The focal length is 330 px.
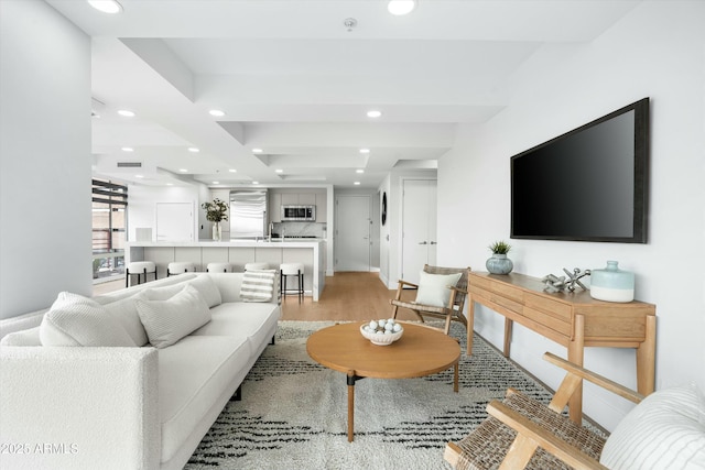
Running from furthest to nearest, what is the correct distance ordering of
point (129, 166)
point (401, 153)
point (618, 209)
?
point (129, 166)
point (401, 153)
point (618, 209)

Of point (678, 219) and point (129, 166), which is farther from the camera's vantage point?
point (129, 166)

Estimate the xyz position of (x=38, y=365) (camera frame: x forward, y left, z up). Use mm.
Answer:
(1188, 1148, -479)

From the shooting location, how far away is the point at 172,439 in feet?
4.27

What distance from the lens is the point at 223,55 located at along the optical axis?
2678 mm

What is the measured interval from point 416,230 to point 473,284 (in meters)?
3.36

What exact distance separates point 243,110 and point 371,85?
4.06 feet

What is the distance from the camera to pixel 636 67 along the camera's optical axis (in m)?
1.74

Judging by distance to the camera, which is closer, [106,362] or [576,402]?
[106,362]

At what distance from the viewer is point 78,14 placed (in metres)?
1.82

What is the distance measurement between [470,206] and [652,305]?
7.60 feet

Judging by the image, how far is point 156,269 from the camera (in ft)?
18.9

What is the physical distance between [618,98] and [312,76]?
2276 millimetres

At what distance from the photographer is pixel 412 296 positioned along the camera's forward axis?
19.3ft

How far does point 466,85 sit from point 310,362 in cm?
283

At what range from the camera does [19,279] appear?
63.9 inches

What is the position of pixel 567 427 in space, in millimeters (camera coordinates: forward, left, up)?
(1342, -888, -795)

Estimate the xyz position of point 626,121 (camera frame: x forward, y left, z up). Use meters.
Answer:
(1.76, -1.48, 0.61)

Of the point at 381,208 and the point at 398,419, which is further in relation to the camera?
the point at 381,208

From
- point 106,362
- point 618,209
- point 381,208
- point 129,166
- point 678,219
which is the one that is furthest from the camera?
point 381,208

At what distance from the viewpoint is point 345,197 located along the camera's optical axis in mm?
9273

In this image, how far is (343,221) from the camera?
366 inches

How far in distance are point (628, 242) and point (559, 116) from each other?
109cm
